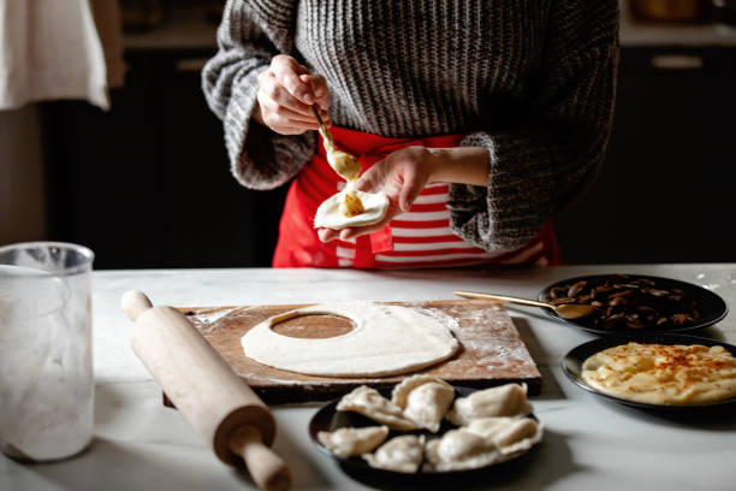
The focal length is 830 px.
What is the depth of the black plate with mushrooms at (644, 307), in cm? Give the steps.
Opposite edges: (542, 300), (724, 300)
Actual size ≈ 25.0 cm
Size in pixels = 724 − 542 = 182 px
Distance from the camera = focal length × actual size ÷ size in pixels = 830 × 25.0 ÷ 182 = 114.0 cm
